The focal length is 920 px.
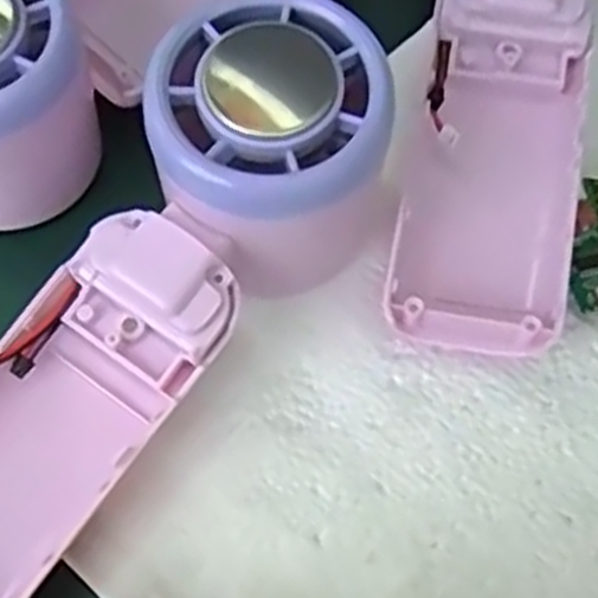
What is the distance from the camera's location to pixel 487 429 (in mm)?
235

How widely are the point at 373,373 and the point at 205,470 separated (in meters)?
0.050

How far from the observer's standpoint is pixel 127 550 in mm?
220

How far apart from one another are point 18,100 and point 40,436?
0.264 ft

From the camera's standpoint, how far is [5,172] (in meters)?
0.235

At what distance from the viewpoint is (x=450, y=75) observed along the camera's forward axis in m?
0.253

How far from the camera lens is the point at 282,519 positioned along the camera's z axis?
0.222m

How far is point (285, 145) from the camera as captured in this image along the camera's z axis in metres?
0.204

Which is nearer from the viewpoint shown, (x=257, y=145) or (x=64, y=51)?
(x=257, y=145)

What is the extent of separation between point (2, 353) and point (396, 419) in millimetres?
98

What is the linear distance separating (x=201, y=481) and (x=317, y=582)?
0.038 m

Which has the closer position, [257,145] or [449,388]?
[257,145]

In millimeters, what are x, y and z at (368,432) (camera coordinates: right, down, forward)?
(18, 35, 234)

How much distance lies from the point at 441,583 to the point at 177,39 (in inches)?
5.52

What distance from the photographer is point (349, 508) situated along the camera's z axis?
22.5cm

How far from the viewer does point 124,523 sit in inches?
8.74

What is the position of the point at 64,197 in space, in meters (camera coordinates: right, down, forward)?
(-0.066, -0.028, 0.263)

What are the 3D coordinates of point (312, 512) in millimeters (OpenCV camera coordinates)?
(3, 53, 223)

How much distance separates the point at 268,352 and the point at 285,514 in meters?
0.043

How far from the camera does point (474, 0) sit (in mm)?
251

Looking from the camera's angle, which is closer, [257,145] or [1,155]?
[257,145]
